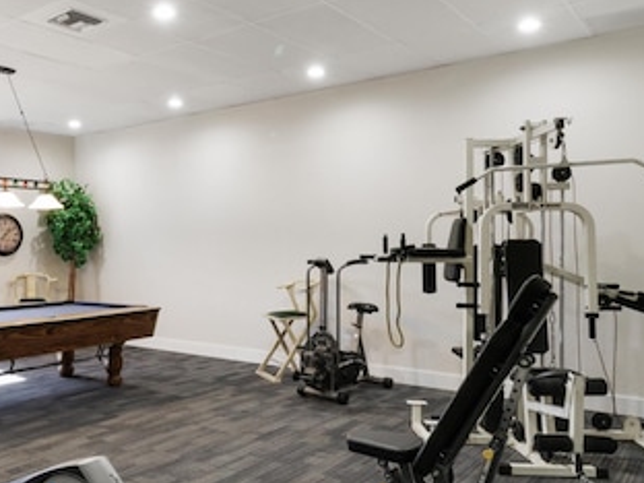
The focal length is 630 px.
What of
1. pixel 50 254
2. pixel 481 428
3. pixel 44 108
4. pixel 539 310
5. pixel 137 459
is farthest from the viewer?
pixel 50 254

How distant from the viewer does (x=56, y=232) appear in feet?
25.7

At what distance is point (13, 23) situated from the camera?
13.5 feet

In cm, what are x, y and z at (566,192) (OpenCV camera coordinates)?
(188, -39, 554)

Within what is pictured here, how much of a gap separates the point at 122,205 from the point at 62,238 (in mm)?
918

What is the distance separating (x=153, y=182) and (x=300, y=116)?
2254 millimetres

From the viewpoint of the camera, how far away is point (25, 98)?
6.16 m

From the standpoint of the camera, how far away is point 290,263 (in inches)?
270

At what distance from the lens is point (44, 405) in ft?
15.9

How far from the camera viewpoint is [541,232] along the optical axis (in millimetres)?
5204

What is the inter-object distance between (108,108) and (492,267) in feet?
15.3

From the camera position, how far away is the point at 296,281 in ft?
22.3

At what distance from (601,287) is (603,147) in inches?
52.9

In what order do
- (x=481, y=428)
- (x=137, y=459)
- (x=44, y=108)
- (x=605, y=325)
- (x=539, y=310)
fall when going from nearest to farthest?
1. (x=539, y=310)
2. (x=137, y=459)
3. (x=481, y=428)
4. (x=605, y=325)
5. (x=44, y=108)

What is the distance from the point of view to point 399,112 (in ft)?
20.5

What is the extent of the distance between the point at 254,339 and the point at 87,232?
285cm

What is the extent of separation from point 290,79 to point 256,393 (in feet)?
9.95

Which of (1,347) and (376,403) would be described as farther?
(376,403)

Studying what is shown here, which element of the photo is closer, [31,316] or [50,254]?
[31,316]

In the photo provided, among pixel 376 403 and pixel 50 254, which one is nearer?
pixel 376 403

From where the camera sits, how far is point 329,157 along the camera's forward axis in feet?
21.8

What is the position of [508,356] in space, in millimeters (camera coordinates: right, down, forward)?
(703, 451, 2671)

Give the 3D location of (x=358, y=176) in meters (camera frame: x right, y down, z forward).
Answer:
(0.31, -0.65, 6.46)
